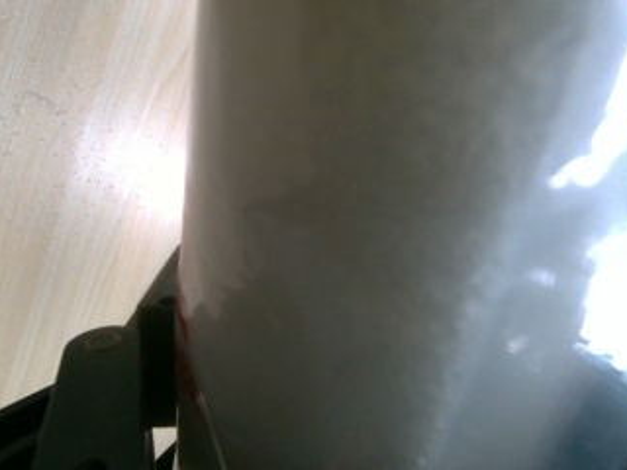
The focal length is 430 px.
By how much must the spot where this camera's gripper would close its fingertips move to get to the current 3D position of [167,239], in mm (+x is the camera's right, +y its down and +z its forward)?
(-117, -5, 217)

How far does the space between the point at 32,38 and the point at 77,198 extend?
0.080 meters

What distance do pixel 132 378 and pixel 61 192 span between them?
17.0cm

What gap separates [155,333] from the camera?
0.074 metres

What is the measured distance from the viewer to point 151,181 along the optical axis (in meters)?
0.280

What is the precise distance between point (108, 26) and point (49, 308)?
0.474ft

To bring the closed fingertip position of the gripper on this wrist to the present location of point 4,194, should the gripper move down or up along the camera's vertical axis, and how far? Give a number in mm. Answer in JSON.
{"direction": "up", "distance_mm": 25}

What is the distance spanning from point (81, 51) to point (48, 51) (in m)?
0.020

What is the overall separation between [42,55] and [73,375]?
156 mm

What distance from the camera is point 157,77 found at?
0.824 ft

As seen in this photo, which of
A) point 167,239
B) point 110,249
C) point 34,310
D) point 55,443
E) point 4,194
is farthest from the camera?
point 167,239

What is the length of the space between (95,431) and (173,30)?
0.258 metres

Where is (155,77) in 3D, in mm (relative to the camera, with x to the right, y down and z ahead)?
(-95, -94, 248)

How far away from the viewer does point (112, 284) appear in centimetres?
26.7

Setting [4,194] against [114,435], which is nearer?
[114,435]

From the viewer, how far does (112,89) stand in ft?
0.692

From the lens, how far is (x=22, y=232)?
0.178 m

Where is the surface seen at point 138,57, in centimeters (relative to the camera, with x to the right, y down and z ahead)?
(-9.6, -9.7, 22.5)

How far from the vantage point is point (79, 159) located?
202 millimetres

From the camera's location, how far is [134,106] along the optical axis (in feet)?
0.770

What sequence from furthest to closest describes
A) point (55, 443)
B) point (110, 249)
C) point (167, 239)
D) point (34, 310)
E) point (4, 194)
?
point (167, 239), point (110, 249), point (34, 310), point (4, 194), point (55, 443)

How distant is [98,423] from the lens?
52 mm

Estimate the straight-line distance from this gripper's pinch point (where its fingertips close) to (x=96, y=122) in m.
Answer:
0.159

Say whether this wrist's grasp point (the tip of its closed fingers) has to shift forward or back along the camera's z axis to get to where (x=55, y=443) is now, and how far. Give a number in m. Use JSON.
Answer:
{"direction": "back", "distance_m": 0.064}

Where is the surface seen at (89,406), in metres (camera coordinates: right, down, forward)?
(-0.030, 0.023, 0.055)

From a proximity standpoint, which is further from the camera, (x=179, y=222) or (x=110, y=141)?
(x=179, y=222)
